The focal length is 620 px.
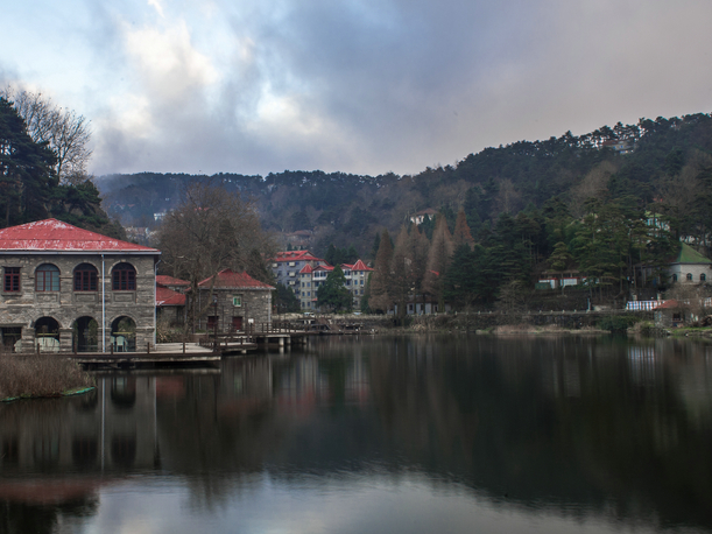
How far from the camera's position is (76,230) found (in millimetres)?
25779

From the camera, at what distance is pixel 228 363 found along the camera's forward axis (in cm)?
2893

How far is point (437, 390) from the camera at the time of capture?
2008cm

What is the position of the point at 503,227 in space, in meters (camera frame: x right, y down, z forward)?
(14.44, -3.90, 64.04)

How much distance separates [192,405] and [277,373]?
927 centimetres

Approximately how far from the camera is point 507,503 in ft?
28.8

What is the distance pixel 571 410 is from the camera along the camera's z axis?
1584cm

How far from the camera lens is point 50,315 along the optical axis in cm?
2400

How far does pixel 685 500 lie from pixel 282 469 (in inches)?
229

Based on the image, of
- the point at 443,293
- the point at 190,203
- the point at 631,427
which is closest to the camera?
the point at 631,427

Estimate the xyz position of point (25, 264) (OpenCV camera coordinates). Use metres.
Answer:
(-13.63, -0.13, 23.85)

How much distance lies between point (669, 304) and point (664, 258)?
9559 millimetres

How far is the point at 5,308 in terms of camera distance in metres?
23.6

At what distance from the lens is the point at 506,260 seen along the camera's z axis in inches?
2439

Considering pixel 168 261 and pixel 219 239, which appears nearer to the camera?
pixel 219 239

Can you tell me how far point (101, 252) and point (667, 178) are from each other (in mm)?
66393

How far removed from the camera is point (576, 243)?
6093cm

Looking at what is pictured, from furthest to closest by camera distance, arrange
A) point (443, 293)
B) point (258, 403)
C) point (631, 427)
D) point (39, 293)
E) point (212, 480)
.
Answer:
1. point (443, 293)
2. point (39, 293)
3. point (258, 403)
4. point (631, 427)
5. point (212, 480)

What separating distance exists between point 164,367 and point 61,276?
5800mm

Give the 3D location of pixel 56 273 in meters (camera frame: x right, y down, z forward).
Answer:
(-12.46, 0.26, 24.24)

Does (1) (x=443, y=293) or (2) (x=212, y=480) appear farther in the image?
(1) (x=443, y=293)

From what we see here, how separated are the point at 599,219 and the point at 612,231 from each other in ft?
7.32
